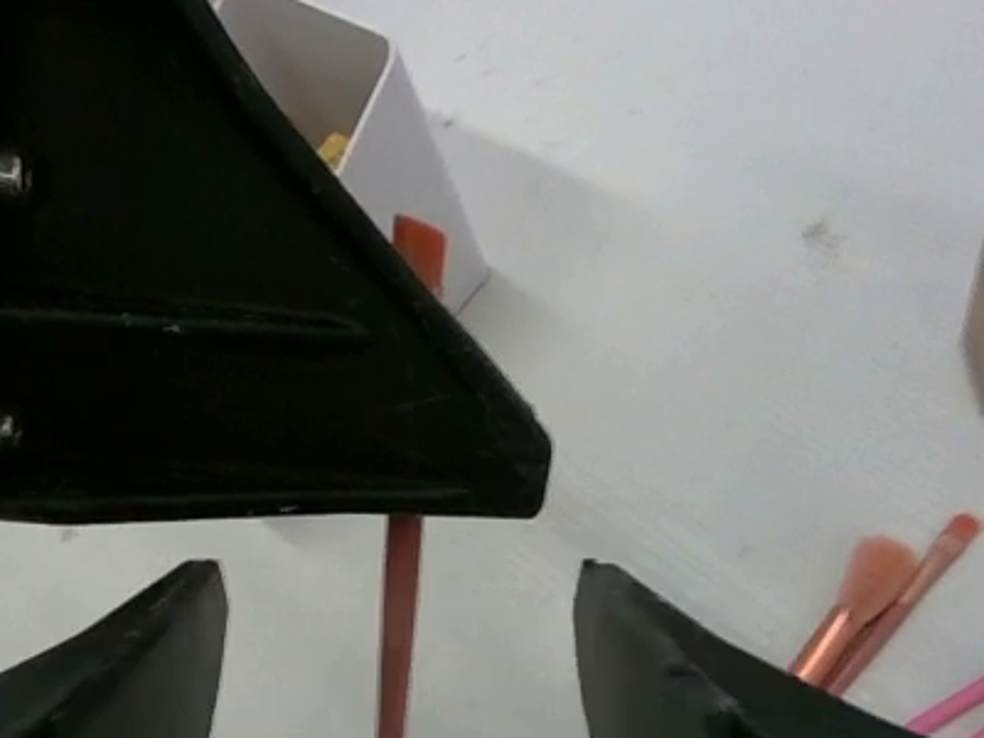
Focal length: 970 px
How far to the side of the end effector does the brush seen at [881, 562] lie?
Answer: 15.5 cm right, roughly.
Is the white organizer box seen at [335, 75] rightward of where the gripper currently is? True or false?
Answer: False.
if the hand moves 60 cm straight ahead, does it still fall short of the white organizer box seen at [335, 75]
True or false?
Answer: False.
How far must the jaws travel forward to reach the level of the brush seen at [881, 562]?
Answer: 9.3 cm.
